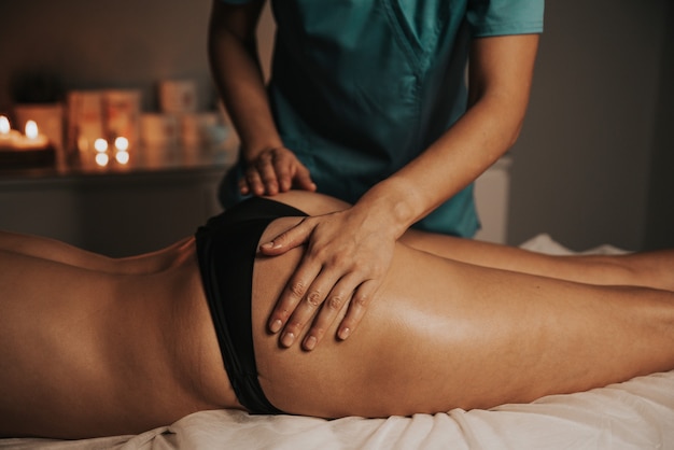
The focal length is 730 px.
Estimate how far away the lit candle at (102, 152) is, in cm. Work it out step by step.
Edge pixels: (100, 137), (102, 166)
True size ≈ 10.2 cm
Size in pixels = sqrt((102 - 100)^2 + (166 - 137)^2) = 29 px
Distance from the camera = focal length * true size / size in pixels = 730 * 10.2 / 29 = 256.8 cm
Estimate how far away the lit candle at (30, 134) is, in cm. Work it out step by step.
Edge pixels: (14, 141), (49, 141)
True size ≈ 11.7 cm
Size in pixels = 49 - 14 = 35 px
Distance from the camera = focal length * true size / size in pixels = 730 * 11.7 / 35 = 244.0 cm
